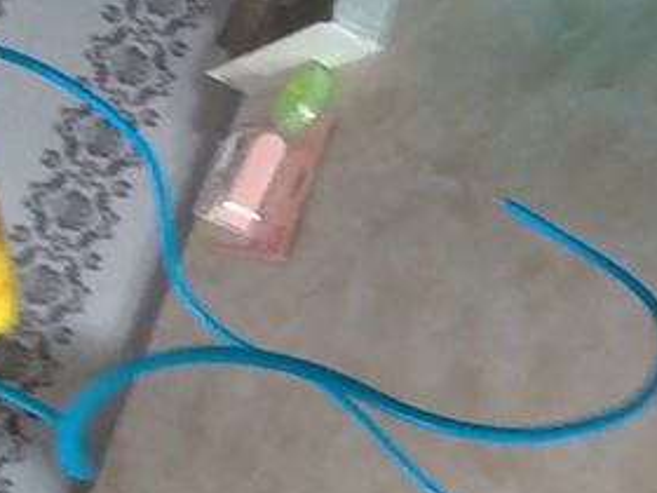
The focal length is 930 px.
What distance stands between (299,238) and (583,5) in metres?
0.214

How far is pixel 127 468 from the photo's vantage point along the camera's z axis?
617 mm

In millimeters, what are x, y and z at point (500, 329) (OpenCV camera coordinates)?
(69, 33, 363)

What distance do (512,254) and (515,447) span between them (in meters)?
0.081

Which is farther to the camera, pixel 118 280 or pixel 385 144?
pixel 118 280

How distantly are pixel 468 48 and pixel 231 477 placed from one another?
25.7 cm

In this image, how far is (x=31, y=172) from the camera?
2.256ft

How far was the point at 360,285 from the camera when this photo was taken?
462mm

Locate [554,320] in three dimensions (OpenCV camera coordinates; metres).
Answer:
(0.084, 0.028, 0.340)

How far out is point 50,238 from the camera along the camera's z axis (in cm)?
69.7

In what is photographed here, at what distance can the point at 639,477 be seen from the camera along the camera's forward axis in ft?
0.932

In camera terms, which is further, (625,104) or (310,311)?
(310,311)

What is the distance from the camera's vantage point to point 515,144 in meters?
0.399

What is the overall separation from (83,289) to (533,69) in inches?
16.79

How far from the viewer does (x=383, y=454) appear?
396 mm

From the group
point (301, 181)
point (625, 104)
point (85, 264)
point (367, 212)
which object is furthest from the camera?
point (85, 264)

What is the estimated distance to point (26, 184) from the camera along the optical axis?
0.687 meters

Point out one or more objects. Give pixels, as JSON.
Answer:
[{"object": "blue cable", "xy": [416, 423]}]
